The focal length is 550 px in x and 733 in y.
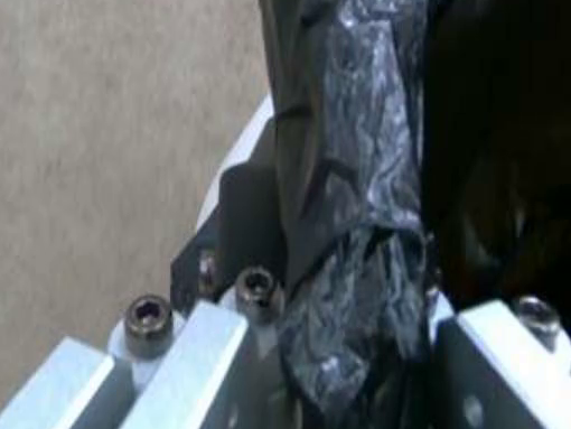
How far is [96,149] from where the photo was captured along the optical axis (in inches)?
18.56

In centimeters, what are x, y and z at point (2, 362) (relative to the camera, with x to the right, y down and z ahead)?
(-20.6, 8.1, 39.2)

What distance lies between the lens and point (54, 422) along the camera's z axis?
72 mm

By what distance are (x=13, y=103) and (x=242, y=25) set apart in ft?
0.788

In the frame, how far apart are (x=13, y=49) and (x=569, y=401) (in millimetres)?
504

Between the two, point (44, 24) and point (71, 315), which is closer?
point (71, 315)

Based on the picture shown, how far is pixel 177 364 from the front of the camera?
0.080 m

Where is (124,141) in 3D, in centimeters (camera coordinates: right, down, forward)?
(-14.5, -5.0, 48.4)

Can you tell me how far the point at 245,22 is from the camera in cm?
58.0

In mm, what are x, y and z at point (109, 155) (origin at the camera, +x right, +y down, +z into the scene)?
(-156, -40, 474)

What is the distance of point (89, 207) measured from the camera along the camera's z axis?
45.2cm

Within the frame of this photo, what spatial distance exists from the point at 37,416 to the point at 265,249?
54 mm

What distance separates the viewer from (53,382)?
78mm

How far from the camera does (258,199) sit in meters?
0.121

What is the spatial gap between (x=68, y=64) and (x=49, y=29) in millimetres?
33

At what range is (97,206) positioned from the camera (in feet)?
1.496

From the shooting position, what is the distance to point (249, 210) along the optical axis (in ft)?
0.393

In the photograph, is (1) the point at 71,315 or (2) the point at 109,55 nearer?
(1) the point at 71,315

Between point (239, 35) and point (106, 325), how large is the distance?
27.0 cm

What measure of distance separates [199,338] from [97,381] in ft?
0.051
